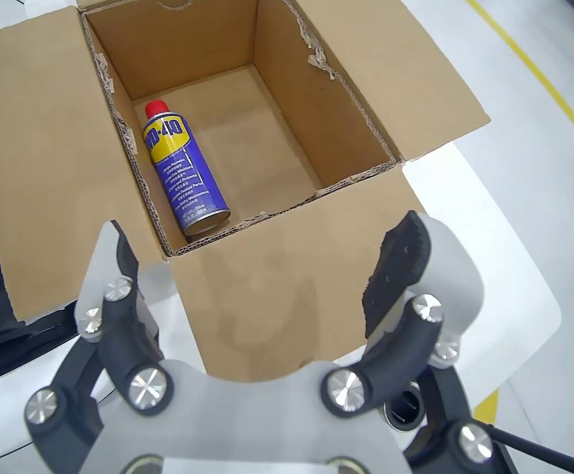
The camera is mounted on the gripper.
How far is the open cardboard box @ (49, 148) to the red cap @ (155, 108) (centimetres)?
roughly 16.9 centimetres
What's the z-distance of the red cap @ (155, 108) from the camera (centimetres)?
roughly 32.6 centimetres
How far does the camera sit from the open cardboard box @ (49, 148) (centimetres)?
roughly 19.3 centimetres
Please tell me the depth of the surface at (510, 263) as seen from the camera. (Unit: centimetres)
roughly 44.3 centimetres
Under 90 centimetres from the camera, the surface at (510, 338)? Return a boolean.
true
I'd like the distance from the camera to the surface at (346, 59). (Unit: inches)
roughly 10.4 inches
